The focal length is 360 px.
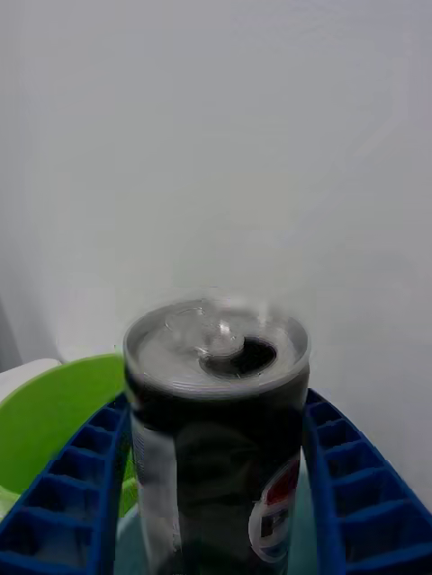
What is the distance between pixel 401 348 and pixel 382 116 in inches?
5.50

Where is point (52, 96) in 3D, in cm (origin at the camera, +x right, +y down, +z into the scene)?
(-20.0, -24.4, 43.9)

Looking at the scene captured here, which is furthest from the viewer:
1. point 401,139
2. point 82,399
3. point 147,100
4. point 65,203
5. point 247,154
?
point 65,203

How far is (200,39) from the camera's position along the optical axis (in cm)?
25.1

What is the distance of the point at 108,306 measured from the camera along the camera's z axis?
477 mm

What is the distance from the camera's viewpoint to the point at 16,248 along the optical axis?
2.409 feet

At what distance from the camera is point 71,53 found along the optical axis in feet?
1.224

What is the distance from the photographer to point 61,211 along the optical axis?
0.514 m

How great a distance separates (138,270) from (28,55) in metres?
0.337

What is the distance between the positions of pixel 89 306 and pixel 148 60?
0.347 metres

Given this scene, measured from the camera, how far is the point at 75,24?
353mm

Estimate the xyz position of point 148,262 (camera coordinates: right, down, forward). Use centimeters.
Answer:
(-6.8, -2.9, 37.8)

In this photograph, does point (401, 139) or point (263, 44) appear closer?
point (401, 139)

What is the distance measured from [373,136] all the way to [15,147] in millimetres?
601

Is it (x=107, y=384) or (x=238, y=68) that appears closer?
(x=238, y=68)

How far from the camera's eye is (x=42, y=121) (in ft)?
1.592

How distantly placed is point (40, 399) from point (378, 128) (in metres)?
0.339

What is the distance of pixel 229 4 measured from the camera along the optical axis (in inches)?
8.99

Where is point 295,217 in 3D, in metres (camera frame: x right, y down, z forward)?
(0.057, -0.050, 0.243)

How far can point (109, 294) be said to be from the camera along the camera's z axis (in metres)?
0.464

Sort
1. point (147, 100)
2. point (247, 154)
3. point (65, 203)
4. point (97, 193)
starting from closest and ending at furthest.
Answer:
point (247, 154) → point (147, 100) → point (97, 193) → point (65, 203)

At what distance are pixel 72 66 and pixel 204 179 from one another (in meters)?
0.230

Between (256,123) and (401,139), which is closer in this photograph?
(401,139)
